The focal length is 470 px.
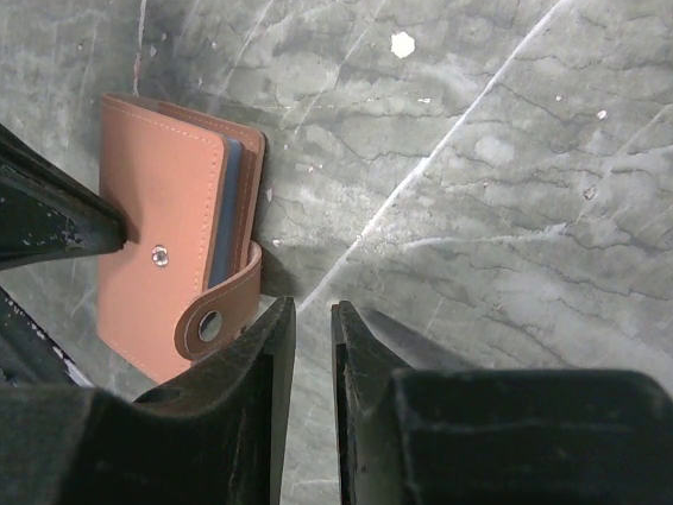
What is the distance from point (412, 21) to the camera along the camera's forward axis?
0.13 m

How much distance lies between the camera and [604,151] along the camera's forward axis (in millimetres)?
110

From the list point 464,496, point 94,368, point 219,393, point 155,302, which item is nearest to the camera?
point 464,496

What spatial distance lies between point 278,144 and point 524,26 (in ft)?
0.28

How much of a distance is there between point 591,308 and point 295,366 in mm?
106

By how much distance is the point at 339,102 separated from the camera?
146 millimetres

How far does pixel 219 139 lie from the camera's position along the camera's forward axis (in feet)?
0.49

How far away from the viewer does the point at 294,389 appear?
0.18 m

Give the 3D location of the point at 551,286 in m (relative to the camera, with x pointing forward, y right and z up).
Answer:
(0.122, 0.056, -0.009)

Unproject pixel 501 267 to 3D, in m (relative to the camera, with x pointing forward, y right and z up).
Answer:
(0.129, 0.045, -0.004)

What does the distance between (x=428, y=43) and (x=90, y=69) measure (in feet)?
0.54

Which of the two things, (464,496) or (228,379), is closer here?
(464,496)

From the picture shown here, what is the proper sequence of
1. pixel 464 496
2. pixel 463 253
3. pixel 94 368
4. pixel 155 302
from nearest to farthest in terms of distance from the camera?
1. pixel 464 496
2. pixel 463 253
3. pixel 155 302
4. pixel 94 368

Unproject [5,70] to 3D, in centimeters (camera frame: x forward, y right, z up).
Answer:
(25.8, -18.6, 10.2)

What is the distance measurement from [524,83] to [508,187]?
0.085 ft

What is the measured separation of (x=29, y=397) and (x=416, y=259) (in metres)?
0.12

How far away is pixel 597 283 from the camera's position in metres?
0.12

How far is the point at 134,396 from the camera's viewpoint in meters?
0.25

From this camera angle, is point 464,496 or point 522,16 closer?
point 464,496

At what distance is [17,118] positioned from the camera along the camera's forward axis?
0.26 m

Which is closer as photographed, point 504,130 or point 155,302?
point 504,130

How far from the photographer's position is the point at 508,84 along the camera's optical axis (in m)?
0.12

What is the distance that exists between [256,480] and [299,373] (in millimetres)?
103
